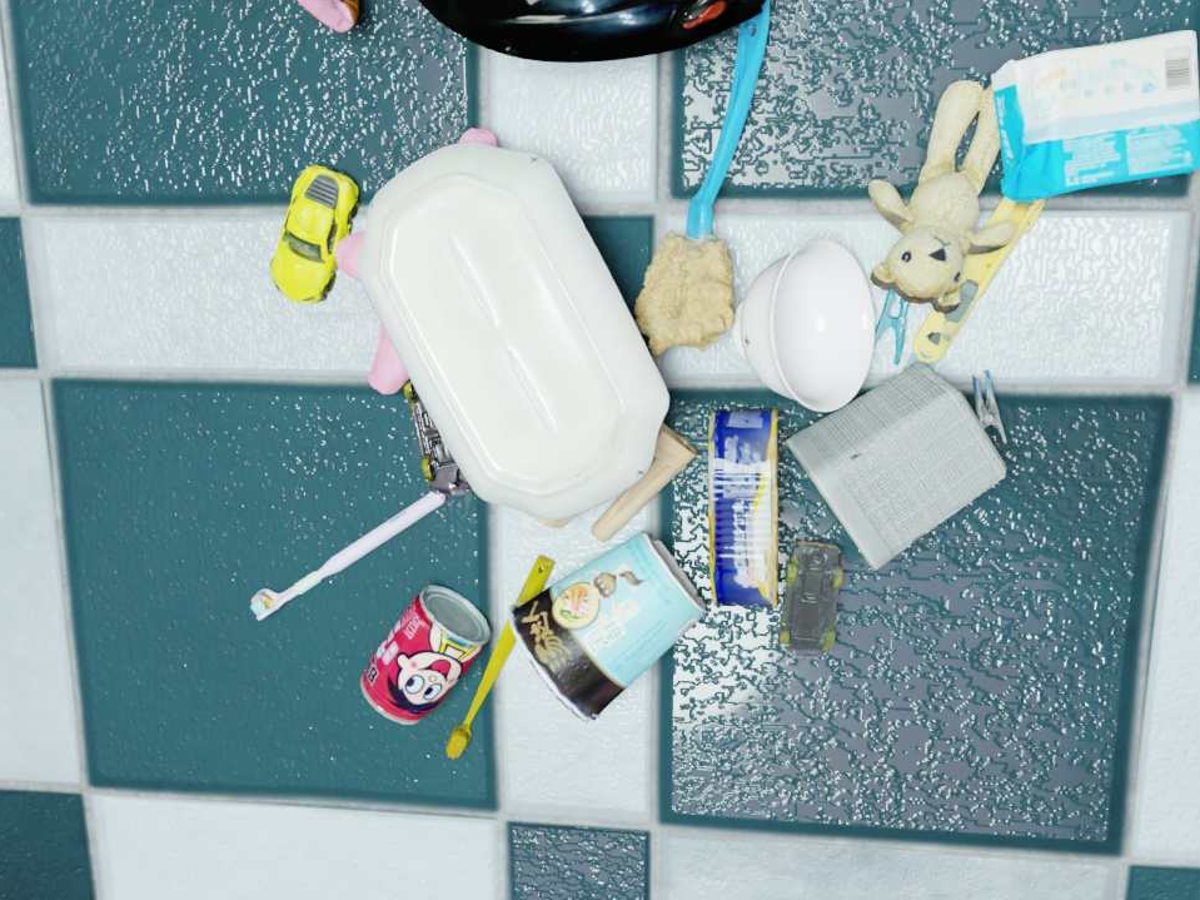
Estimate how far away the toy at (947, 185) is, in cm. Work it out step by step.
Endpoints: (996, 122), (871, 278)
True size: about 13.6 cm
Size in the image = sqrt((996 - 871)^2 + (278 - 122)^2) = 200 px
Focal length: about 1150 px
Depth = focal length * true size / size in the image = 1150 * 13.6 / 200 = 78.2 cm
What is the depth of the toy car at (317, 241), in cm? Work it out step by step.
Endpoints: (333, 169), (295, 301)
True size: about 10.3 cm
Size in the image = sqrt((333 - 295)^2 + (301 - 169)^2) = 137 px
Depth = focal length * true size / size in the image = 1150 * 10.3 / 137 = 86.5 cm
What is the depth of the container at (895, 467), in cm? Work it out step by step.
Endpoints: (830, 506), (972, 408)
True size: about 12.1 cm
Size in the image = sqrt((972 - 830)^2 + (506 - 408)^2) = 173 px
Depth = focal length * true size / size in the image = 1150 * 12.1 / 173 = 80.4 cm
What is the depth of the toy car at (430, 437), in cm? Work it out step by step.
Endpoints: (403, 387), (463, 495)
True size: about 9.4 cm
Size in the image = sqrt((463 - 403)^2 + (495 - 387)^2) = 124 px
Depth = focal length * true size / size in the image = 1150 * 9.4 / 124 = 87.2 cm
